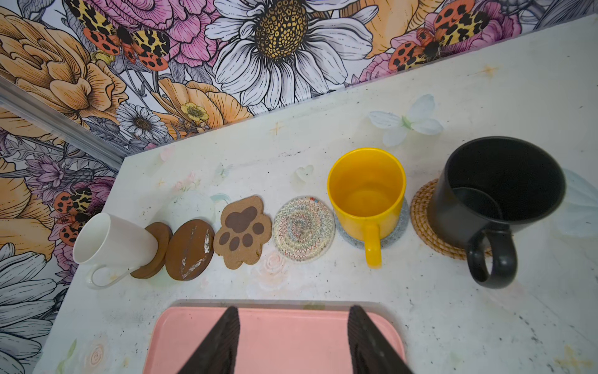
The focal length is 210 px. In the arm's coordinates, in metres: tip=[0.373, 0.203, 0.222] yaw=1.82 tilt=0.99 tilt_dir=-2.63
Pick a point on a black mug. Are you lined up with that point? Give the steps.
Black mug: at (498, 194)
Going straight down, the gripper lands at: (350, 313)
Error right in the picture ~ 0.184 m
Error up in the picture ~ 0.113 m
Picture right, in the arm's axes = (cos(yaw), sin(yaw)) = (cos(1.82), sin(1.82)) = (-0.247, 0.969)
Picture up, in the arm's axes = (-sin(yaw), cos(yaw)) = (-0.969, -0.247)
Move = error right * picture right + error up * picture up = 0.184 * (-0.247, 0.969) + 0.113 * (-0.969, -0.247) = (-0.155, 0.150) m
Target = tip + move = (0.373, 0.203) + (-0.155, 0.150) = (0.218, 0.353) m
Length of the move = sqrt((-0.155)**2 + 0.150**2) = 0.216 m
Lined up (within 0.02 m)? 0.216 >= 0.02, so no
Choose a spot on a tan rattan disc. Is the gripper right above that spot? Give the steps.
Tan rattan disc: at (420, 220)
Going straight down, the gripper lands at: (350, 313)
Error right in the picture ~ 0.106 m
Error up in the picture ~ 0.104 m
Picture right, in the arm's axes = (cos(yaw), sin(yaw)) = (cos(1.82), sin(1.82)) = (-0.247, 0.969)
Picture up, in the arm's axes = (-sin(yaw), cos(yaw)) = (-0.969, -0.247)
Move = error right * picture right + error up * picture up = 0.106 * (-0.247, 0.969) + 0.104 * (-0.969, -0.247) = (-0.127, 0.077) m
Target = tip + move = (0.373, 0.203) + (-0.127, 0.077) = (0.246, 0.280) m
Length of the move = sqrt((-0.127)**2 + 0.077**2) = 0.149 m
Lined up (within 0.02 m)? 0.149 >= 0.02, so no
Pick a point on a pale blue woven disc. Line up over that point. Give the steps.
Pale blue woven disc: at (393, 237)
Going straight down, the gripper lands at: (350, 313)
Error right in the picture ~ 0.068 m
Error up in the picture ~ 0.085 m
Picture right, in the arm's axes = (cos(yaw), sin(yaw)) = (cos(1.82), sin(1.82)) = (-0.247, 0.969)
Picture up, in the arm's axes = (-sin(yaw), cos(yaw)) = (-0.969, -0.247)
Move = error right * picture right + error up * picture up = 0.068 * (-0.247, 0.969) + 0.085 * (-0.969, -0.247) = (-0.099, 0.045) m
Target = tip + move = (0.373, 0.203) + (-0.099, 0.045) = (0.274, 0.248) m
Length of the move = sqrt((-0.099)**2 + 0.045**2) = 0.109 m
Lined up before the move (within 0.02 m)? 0.109 >= 0.02, so no
